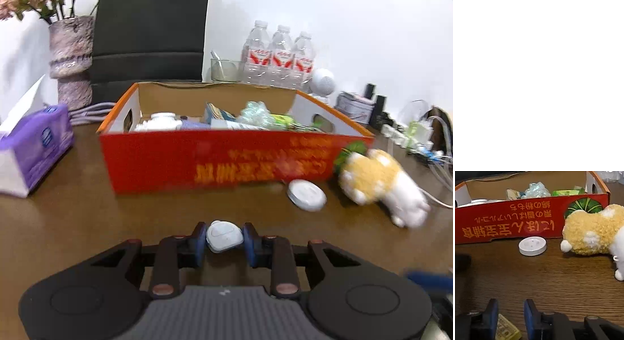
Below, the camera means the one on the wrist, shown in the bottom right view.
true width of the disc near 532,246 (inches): 1.6
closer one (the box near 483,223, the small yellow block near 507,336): small yellow block
